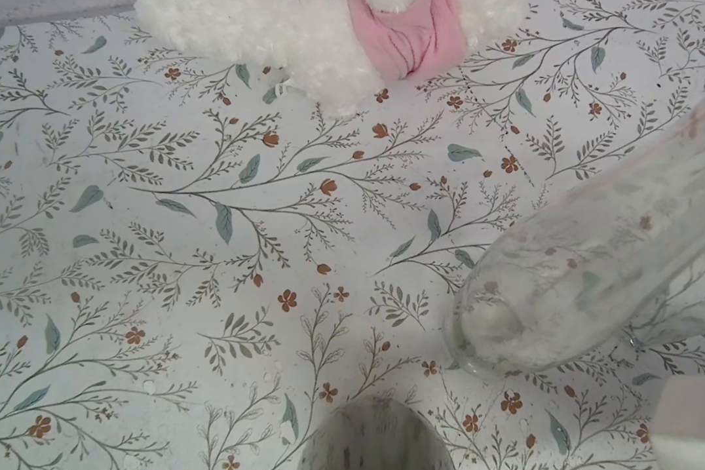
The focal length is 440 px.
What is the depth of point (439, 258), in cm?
37.8
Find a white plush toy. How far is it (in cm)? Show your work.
Position in the image: (381, 18)
Endpoints: (146, 27), (526, 3)
Apparent size = sqrt((526 - 146)^2 + (27 - 3)^2) = 381 px
Actual size: about 29.9 cm
Distance from the camera = focal length * actual size / apparent size = 440 * 29.9 / 381 = 34.5 cm
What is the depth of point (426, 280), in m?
0.37
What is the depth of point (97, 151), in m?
0.41
